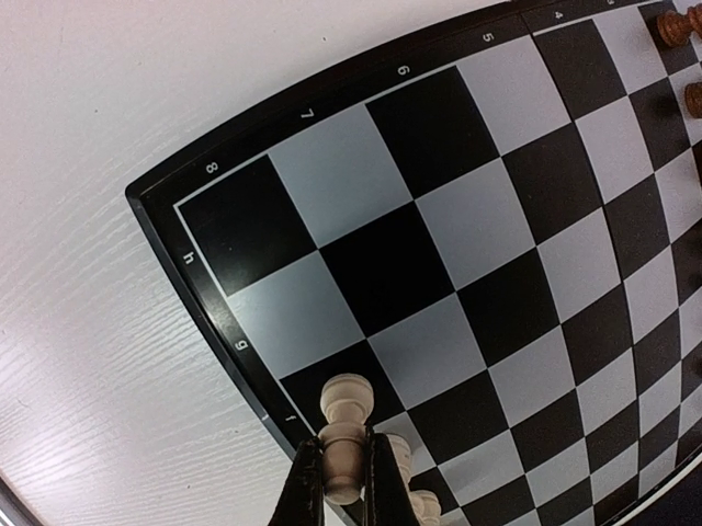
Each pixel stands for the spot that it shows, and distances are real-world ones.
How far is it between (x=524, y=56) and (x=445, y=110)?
0.036 meters

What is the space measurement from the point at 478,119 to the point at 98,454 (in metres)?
0.212

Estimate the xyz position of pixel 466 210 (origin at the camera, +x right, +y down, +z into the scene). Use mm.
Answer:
(37, -16, 109)

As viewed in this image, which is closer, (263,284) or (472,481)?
(263,284)

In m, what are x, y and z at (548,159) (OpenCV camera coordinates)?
(0.067, -0.034, 0.107)

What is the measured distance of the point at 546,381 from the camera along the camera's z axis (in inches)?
4.84

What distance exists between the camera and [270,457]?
0.460ft

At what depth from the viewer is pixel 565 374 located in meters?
0.123

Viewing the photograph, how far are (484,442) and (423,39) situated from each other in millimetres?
143

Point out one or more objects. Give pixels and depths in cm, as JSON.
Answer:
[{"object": "board", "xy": [362, 263], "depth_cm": 11.1}]

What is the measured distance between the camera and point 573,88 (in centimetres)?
10.3

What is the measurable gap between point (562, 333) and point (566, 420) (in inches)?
1.67

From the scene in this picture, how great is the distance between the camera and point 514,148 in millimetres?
106

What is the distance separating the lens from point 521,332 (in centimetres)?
11.8

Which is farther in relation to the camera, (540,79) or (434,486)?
(434,486)

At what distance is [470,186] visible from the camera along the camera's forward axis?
10.8 centimetres

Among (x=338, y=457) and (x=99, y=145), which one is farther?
(x=99, y=145)

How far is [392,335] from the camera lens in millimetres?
116
